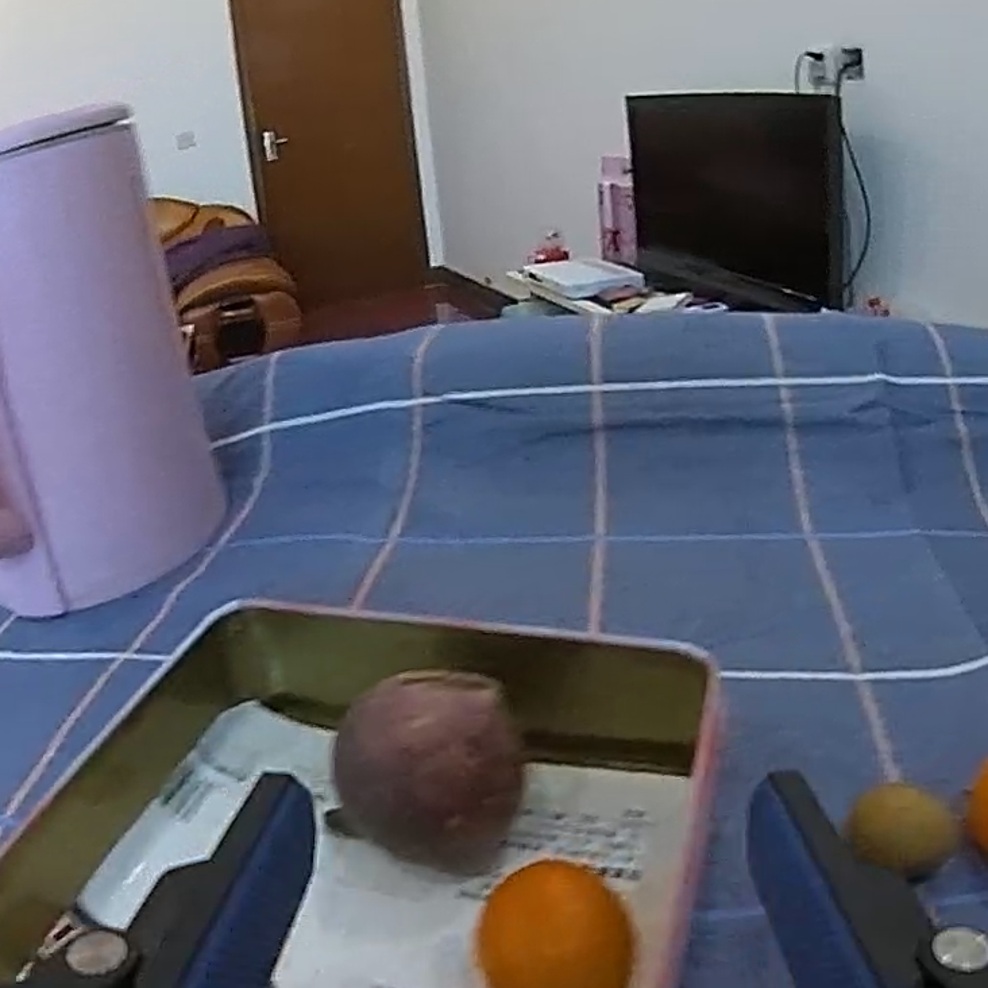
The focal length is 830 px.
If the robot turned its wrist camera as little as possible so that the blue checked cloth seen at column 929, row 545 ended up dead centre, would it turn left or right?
right
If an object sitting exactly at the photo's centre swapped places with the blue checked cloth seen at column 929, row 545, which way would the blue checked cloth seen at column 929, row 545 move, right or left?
left
